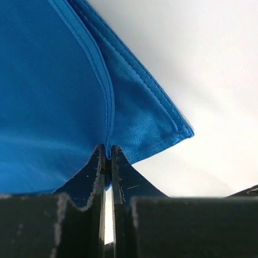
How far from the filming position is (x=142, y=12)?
139 millimetres

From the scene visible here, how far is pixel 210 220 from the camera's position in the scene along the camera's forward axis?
0.03 m

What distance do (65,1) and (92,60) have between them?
0.121 feet

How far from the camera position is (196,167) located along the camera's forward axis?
0.21 meters

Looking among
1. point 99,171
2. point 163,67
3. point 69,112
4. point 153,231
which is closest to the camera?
point 153,231

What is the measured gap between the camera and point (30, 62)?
6.37 inches

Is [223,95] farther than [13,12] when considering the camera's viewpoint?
Yes

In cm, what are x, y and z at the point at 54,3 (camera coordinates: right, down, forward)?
(-4.2, -7.1, 13.7)

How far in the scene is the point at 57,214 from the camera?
33 mm

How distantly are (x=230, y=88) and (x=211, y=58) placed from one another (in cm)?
2.5

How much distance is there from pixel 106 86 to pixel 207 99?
6.7cm

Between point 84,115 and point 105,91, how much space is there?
0.03 meters

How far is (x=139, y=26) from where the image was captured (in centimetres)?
14.5

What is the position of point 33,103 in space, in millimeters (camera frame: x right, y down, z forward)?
(-71, -19, 182)

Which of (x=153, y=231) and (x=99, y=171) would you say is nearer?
(x=153, y=231)

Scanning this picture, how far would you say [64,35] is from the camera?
0.15 metres

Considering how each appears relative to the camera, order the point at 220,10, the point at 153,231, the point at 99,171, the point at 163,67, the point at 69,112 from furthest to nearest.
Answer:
the point at 69,112 > the point at 163,67 > the point at 220,10 > the point at 99,171 > the point at 153,231

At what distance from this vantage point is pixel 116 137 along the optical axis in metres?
0.19

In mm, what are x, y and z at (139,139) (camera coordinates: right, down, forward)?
(7, 7, 186)

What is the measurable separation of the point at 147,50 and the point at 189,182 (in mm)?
129

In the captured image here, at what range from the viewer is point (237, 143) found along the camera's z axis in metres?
0.19

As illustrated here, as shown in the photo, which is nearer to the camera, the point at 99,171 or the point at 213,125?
the point at 99,171

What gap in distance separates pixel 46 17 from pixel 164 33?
0.228 ft
